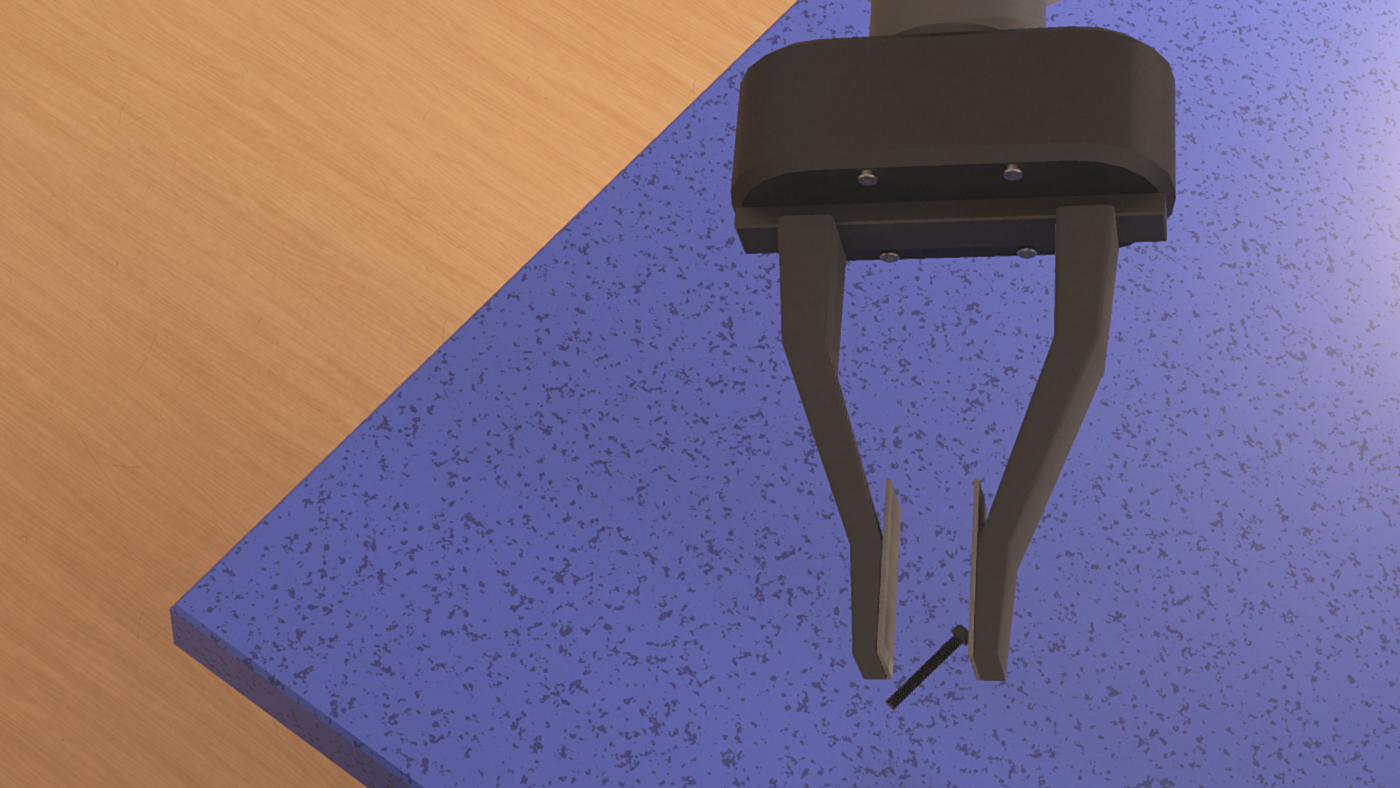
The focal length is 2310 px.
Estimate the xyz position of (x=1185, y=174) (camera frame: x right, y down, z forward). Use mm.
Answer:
(210, -95, 999)

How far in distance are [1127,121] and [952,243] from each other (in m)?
0.052

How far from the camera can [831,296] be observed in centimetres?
54.8

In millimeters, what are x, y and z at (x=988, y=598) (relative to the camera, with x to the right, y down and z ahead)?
(63, 44, 503)

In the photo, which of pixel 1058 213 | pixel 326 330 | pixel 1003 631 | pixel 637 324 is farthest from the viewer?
pixel 326 330

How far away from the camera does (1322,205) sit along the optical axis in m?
0.999

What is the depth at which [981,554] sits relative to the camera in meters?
0.508

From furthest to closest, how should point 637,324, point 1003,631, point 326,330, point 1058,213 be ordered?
point 326,330 > point 637,324 > point 1058,213 > point 1003,631

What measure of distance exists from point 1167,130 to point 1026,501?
9.9 centimetres

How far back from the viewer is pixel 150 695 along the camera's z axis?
1693mm

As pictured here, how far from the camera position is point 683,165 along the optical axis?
3.171ft

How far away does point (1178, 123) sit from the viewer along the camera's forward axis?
3.335ft

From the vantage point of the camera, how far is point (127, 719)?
5.511 ft

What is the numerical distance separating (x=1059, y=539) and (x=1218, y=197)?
0.650 ft

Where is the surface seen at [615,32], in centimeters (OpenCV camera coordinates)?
(-7.8, -33.3, 213.1)

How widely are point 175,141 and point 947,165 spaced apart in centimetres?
155.0

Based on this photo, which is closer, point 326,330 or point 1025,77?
point 1025,77

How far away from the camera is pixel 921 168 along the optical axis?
1.771ft

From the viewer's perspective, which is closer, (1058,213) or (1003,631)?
(1003,631)

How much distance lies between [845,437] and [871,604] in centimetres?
4.1

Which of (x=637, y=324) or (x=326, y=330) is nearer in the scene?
(x=637, y=324)

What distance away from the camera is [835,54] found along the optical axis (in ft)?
1.817

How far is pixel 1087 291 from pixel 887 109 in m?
0.064
